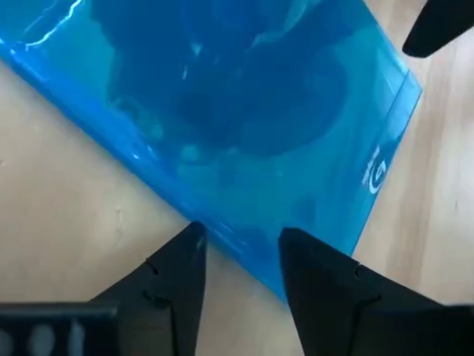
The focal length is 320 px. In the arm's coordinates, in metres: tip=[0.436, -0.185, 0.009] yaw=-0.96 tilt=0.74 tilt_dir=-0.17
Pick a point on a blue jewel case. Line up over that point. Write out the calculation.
Blue jewel case: pixel (231, 109)
Spot straight below the gripper: (218, 236)
Gap right in the picture ≈ 0.004 m
Gap up in the picture ≈ 0.051 m
Picture right, in the arm's axes = (cos(yaw), sin(yaw)) = (cos(-0.96), sin(-0.96)) = (0.574, -0.819)
Picture up, in the arm's axes = (-sin(yaw), cos(yaw)) = (0.819, 0.574)
Move = gap right · picture right + gap up · picture up = 0.004 · (0.574, -0.819) + 0.051 · (0.819, 0.574) = (0.044, 0.026) m
Target = tip + move = (0.436, -0.185) + (0.044, 0.026) = (0.480, -0.159) m
Length of the move = √(0.044² + 0.026²) = 0.051 m
Lined up before moving (within 0.02 m)? 0.051 ≥ 0.02, so no
